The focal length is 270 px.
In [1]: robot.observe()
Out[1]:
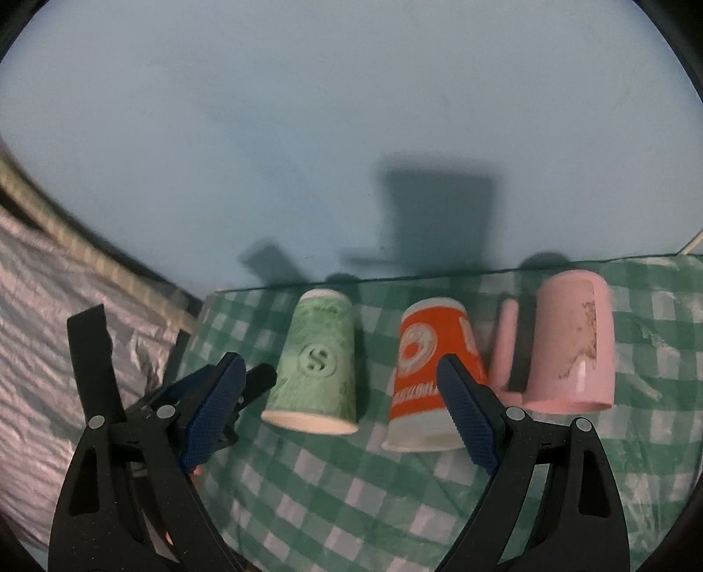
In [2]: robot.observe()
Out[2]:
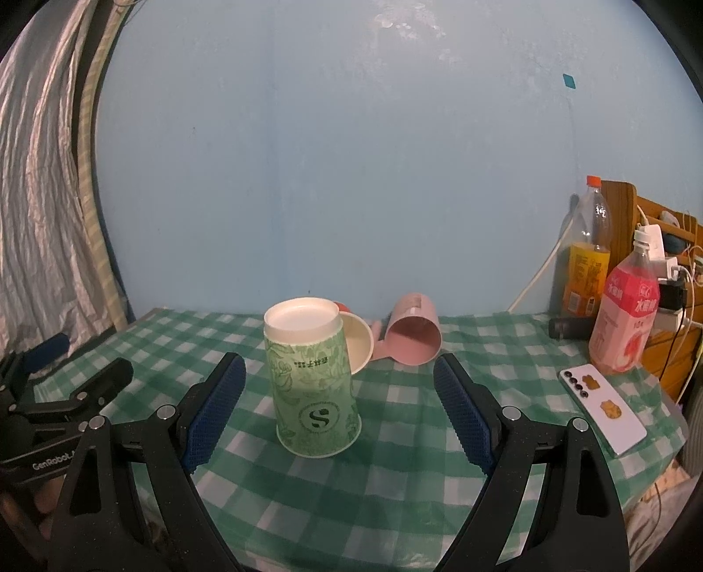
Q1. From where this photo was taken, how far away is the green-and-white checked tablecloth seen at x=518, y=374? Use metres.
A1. 0.280 m.

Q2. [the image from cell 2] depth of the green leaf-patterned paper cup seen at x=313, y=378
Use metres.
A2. 0.187 m.

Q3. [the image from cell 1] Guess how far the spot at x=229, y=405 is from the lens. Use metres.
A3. 0.090 m.

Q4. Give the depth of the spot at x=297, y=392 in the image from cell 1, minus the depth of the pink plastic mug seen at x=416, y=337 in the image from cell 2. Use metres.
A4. -0.180 m.

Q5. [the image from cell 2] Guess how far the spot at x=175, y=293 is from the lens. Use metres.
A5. 0.545 m.

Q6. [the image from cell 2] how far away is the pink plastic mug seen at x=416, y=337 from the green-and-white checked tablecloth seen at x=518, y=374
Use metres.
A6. 0.160 m.

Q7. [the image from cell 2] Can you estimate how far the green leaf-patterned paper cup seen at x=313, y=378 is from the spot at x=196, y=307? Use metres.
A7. 0.468 m.

